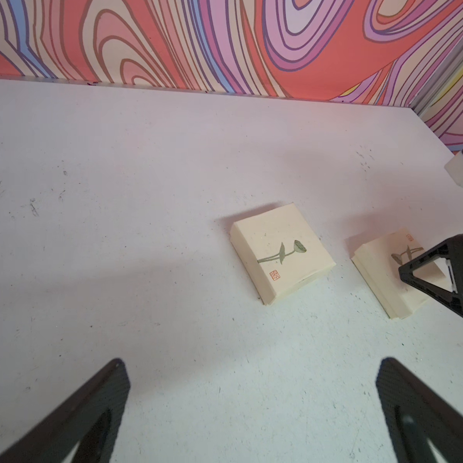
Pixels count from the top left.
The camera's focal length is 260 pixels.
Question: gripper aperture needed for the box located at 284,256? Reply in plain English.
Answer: About 9.0 centimeters across.

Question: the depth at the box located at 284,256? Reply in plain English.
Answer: Roughly 27.4 centimeters.

